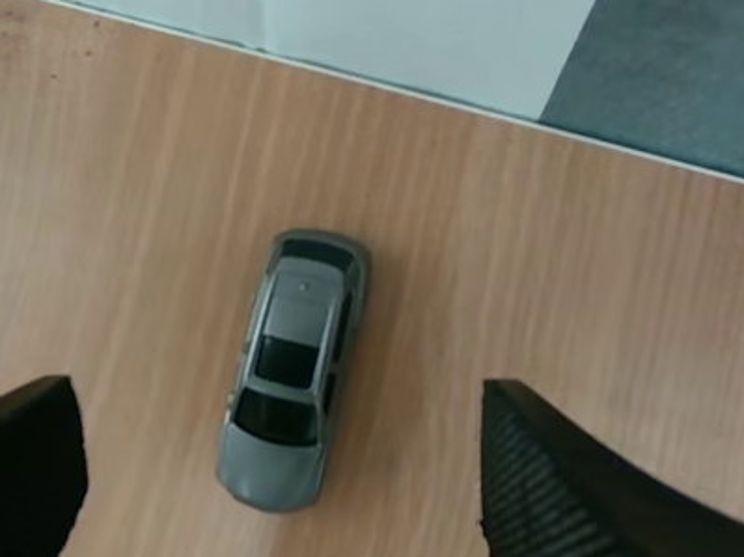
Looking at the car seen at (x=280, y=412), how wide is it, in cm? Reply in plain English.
To fit around the car seen at (x=280, y=412), the fingers should spread 2.4 cm.
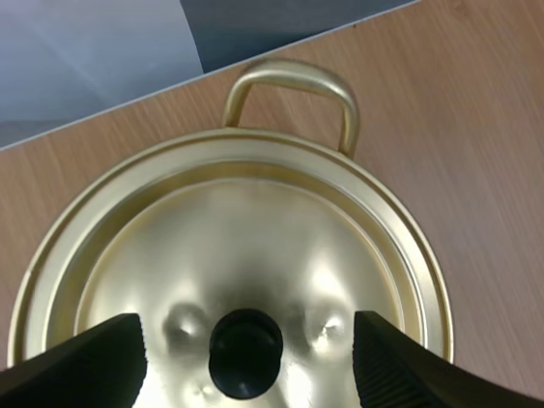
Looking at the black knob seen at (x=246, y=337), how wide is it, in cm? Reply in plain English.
To fit around the black knob seen at (x=246, y=337), the fingers should spread 2.4 cm.
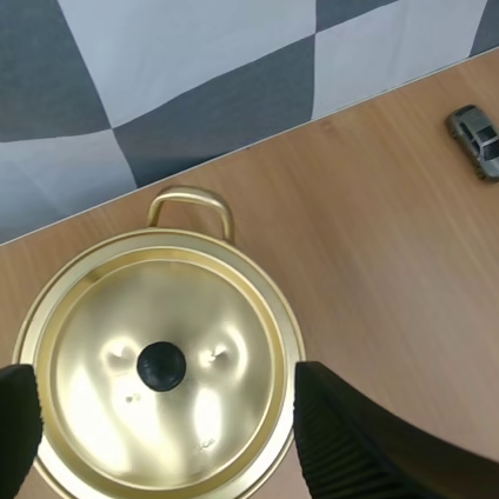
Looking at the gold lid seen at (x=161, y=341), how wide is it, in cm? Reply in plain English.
To fit around the gold lid seen at (x=161, y=341), the fingers should spread 17.0 cm.
